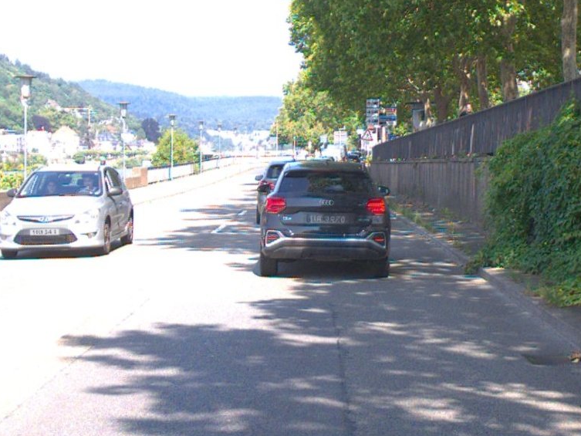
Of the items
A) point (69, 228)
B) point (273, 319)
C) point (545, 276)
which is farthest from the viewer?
point (69, 228)

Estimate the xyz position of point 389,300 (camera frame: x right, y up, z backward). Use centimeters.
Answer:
(113, -90, -1427)

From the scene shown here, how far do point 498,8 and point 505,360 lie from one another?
30175mm

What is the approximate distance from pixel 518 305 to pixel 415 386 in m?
5.13

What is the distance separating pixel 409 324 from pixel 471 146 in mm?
17792

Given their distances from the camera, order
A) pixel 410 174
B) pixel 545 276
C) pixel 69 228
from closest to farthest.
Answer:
pixel 545 276 → pixel 69 228 → pixel 410 174

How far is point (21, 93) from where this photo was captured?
4161cm

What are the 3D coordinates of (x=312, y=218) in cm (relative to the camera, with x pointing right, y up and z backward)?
(29, 0, -1626)

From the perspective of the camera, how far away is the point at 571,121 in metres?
16.7

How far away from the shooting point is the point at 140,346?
10.4m

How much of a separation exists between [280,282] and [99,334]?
5230mm

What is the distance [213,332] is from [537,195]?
7212 millimetres

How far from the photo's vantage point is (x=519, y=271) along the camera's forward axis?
1505cm

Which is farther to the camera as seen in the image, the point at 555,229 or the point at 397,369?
the point at 555,229

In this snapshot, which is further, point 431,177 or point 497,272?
point 431,177

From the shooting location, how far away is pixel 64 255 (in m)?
21.5

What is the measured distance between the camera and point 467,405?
8.21m

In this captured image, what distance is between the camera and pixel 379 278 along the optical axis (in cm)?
1671

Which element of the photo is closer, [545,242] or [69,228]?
[545,242]

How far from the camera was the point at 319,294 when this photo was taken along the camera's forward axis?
14796mm

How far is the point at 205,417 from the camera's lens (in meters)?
7.64

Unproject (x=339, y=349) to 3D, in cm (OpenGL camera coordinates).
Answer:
(42, -106, -1056)

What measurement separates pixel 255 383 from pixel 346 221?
7502 mm
